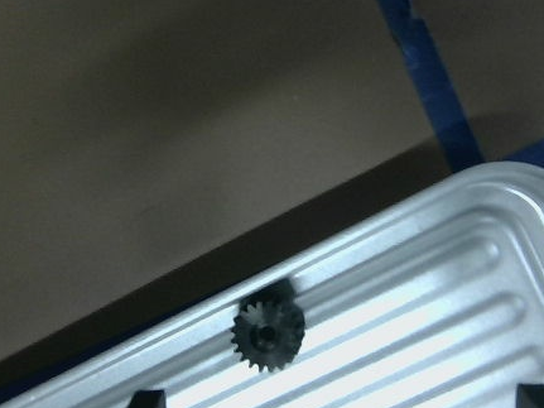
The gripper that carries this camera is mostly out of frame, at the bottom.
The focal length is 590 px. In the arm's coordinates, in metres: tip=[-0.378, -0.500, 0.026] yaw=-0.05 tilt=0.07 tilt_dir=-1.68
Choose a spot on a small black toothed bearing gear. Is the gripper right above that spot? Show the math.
Small black toothed bearing gear: at (268, 330)
Going straight down, the gripper lands at: (331, 351)
Gap right in the image ≈ -0.020 m
Gap up in the image ≈ 0.011 m
Image right, in the arm's axes = (cos(yaw), sin(yaw)) = (cos(-0.05), sin(-0.05)) = (0.999, -0.050)
Image up, in the arm's axes = (-sin(yaw), cos(yaw)) = (0.050, 0.999)
Move = gap right · image right + gap up · image up = -0.020 · (0.999, -0.050) + 0.011 · (0.050, 0.999) = (-0.019, 0.012) m
New position = tip + move = (-0.378, -0.500) + (-0.019, 0.012) = (-0.397, -0.488) m
Distance to move = √((-0.019)² + 0.012²) = 0.022 m
Lined up (within 0.02 m)? 0.022 ≥ 0.02, so no
